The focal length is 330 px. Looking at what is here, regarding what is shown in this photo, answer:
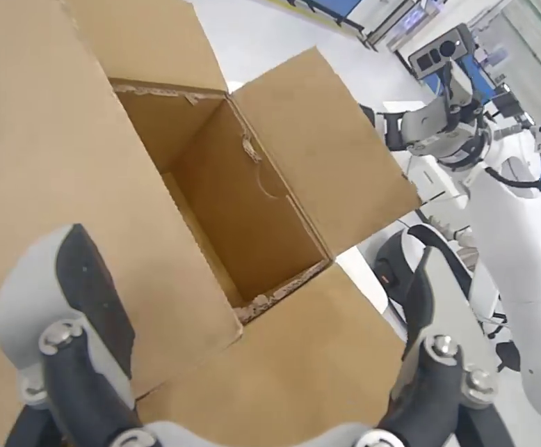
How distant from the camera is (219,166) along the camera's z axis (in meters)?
0.430

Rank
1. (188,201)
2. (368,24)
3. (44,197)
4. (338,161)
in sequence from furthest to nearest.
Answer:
(368,24) → (188,201) → (338,161) → (44,197)

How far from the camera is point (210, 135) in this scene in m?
0.426

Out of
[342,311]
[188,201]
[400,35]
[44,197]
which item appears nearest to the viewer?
[44,197]

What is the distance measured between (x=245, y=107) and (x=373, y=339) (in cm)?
29.5

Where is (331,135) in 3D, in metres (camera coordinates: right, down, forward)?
(0.073, -0.106, 0.407)

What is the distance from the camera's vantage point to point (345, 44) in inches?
184.35

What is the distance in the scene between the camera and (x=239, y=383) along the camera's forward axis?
21.5 cm

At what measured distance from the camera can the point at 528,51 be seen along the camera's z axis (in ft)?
22.859

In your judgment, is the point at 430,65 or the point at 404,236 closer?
the point at 430,65

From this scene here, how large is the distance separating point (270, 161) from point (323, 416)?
0.263 meters

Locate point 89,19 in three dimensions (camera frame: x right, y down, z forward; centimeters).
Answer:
(-15.9, -17.9, 28.2)

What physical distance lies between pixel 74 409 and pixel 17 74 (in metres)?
0.231

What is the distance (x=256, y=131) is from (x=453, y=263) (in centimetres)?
200.7

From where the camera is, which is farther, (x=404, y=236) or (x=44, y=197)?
(x=404, y=236)

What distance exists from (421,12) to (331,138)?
302.77 inches

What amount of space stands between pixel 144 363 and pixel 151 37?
31.3 cm

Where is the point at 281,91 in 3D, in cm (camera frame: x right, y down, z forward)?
(1.4, -16.2, 41.3)

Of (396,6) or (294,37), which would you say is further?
(396,6)

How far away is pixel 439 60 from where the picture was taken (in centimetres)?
40.2

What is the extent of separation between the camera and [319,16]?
450.6 cm

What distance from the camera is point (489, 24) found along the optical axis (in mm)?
6855

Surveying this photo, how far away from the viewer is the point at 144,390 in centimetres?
17.5
